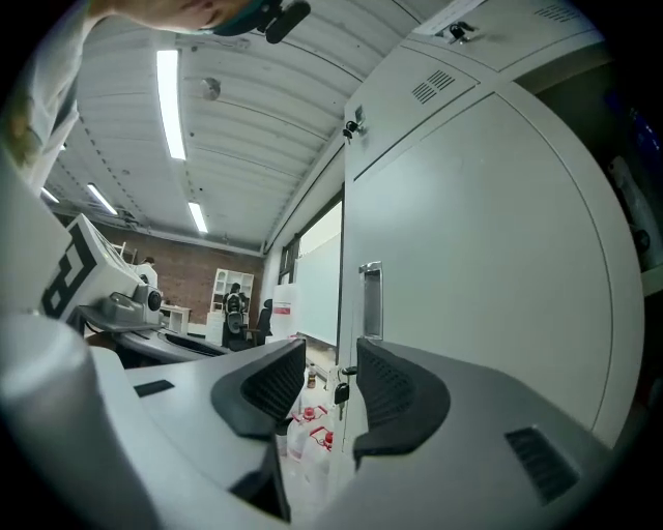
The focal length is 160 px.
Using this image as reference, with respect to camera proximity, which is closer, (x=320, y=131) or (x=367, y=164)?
(x=367, y=164)

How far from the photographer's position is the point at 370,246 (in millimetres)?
215

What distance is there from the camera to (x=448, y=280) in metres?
0.117

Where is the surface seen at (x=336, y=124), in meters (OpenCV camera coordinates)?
(0.083, -1.443, 1.338)

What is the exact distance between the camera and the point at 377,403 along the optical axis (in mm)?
75

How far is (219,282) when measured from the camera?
11.729ft

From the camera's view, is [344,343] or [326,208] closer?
[344,343]

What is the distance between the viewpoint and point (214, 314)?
302.4 centimetres

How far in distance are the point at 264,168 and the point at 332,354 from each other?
2.573 meters

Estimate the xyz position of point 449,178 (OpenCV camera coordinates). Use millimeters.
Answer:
(123, -84, 125)

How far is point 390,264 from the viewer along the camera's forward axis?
179 millimetres

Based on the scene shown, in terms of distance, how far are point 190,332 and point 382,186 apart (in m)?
4.807

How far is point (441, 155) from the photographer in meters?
0.132

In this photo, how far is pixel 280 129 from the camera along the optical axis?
1.384 m

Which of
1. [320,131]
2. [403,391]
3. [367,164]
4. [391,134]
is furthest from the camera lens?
[320,131]

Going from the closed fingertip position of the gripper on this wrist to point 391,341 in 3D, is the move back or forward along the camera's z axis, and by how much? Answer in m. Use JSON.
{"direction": "forward", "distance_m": 0.047}

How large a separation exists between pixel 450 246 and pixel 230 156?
2.507m

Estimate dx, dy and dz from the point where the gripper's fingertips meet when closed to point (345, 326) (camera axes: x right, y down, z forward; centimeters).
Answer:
(3.3, 4.6, 12.0)

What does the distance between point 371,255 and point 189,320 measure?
15.504 ft

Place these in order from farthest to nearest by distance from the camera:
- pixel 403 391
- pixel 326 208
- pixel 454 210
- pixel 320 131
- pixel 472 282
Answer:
1. pixel 326 208
2. pixel 320 131
3. pixel 454 210
4. pixel 472 282
5. pixel 403 391

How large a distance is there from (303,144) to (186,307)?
14.368 ft

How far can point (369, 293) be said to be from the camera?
0.199m

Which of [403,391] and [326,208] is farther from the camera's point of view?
[326,208]

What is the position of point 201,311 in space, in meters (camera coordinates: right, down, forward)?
(-3.187, 1.252, 3.203)

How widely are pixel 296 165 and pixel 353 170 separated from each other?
2.003 metres

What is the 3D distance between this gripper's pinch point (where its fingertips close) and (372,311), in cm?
10.2

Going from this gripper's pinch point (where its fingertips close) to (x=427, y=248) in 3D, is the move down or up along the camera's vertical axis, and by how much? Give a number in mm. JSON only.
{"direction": "up", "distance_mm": 65}
